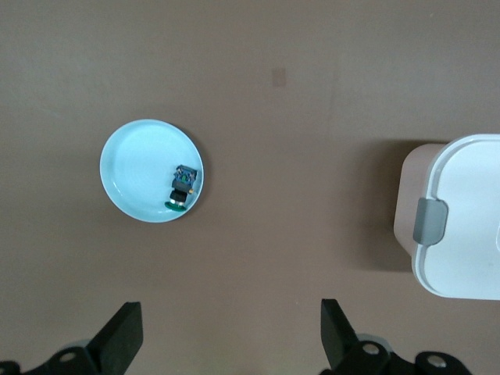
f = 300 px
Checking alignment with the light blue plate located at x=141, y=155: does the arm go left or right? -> left
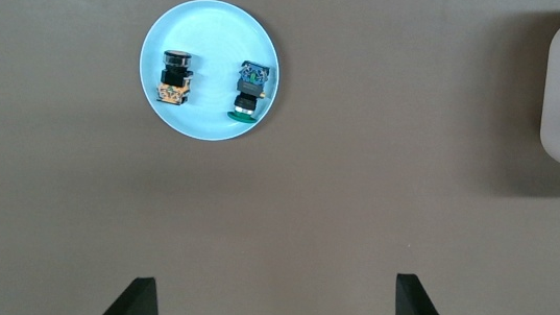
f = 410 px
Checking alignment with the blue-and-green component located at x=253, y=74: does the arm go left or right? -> left
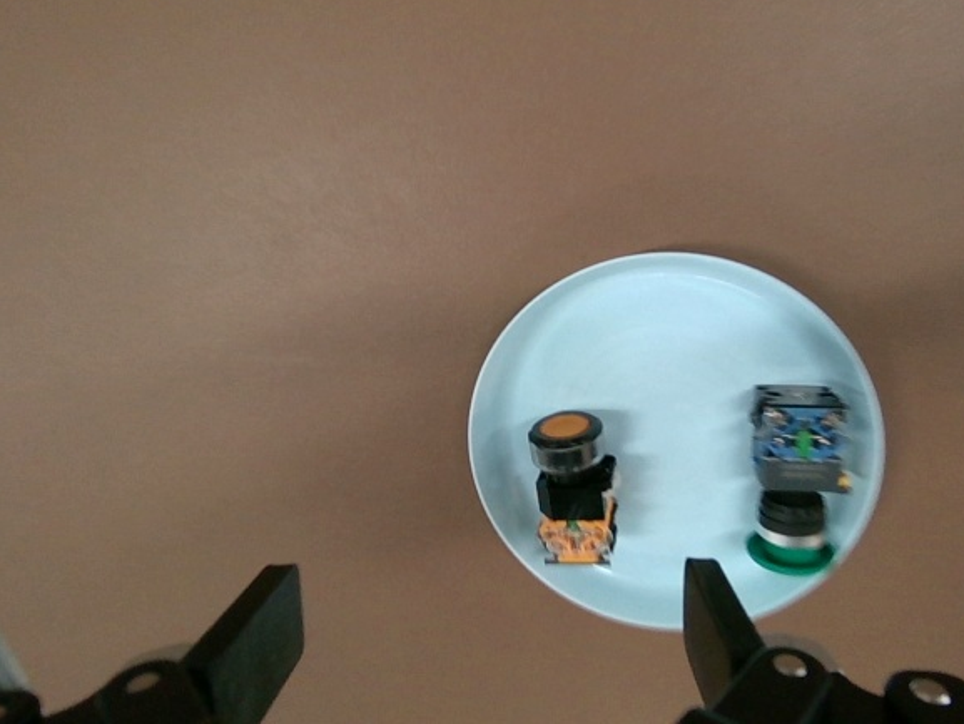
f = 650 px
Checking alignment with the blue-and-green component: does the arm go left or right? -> right
